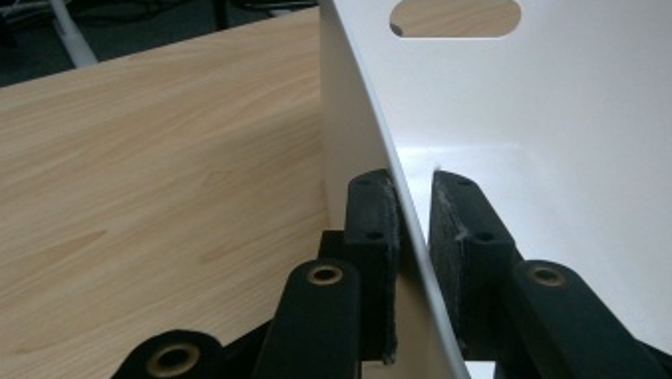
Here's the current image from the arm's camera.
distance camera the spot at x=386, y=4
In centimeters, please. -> 26.1
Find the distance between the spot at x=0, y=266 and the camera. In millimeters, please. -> 251
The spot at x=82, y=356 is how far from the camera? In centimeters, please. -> 21.5
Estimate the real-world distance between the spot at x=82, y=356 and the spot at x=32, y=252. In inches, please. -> 3.1
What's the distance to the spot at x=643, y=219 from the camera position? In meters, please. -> 0.228
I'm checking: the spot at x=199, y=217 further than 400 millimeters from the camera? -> No.
